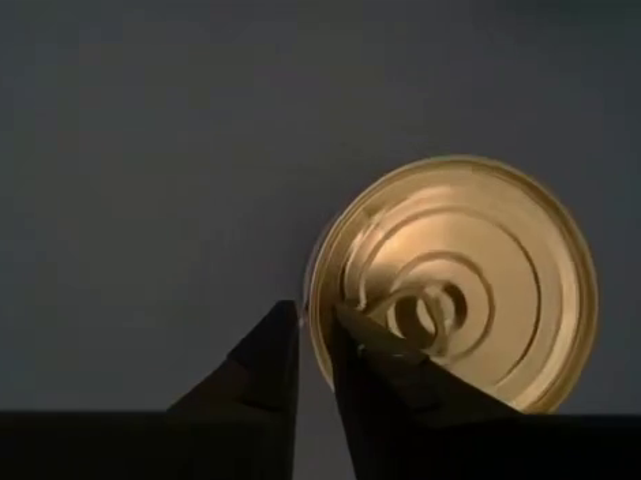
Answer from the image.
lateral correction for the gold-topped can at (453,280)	right
